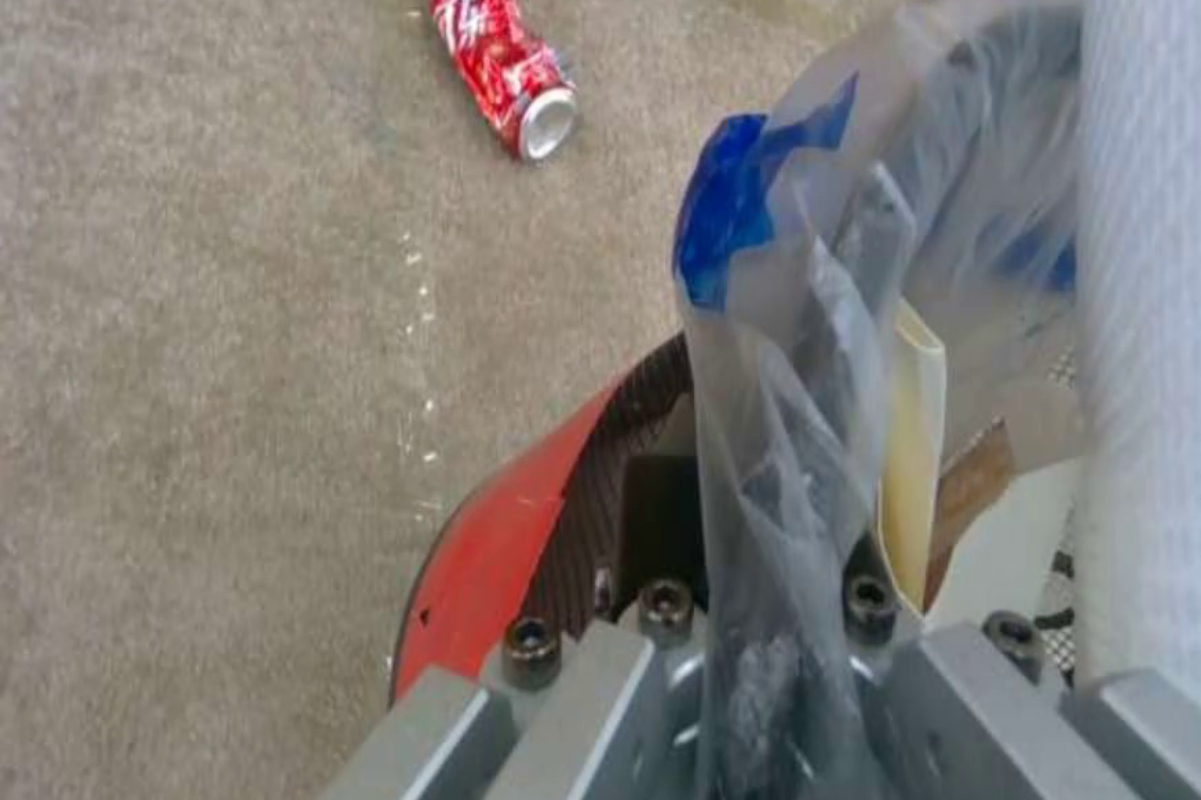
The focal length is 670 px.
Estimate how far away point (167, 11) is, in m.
0.459
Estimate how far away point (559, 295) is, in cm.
52.2
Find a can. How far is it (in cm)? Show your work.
Pixel: (500, 51)
Endpoints: (460, 75), (529, 30)
Size in the image = sqrt((529 - 460)^2 + (75 - 30)^2) = 82 px
Actual size: about 6.1 cm
Distance from the camera = focal length * actual size / size in the image = 670 * 6.1 / 82 = 49.8 cm
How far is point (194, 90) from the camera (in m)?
0.451
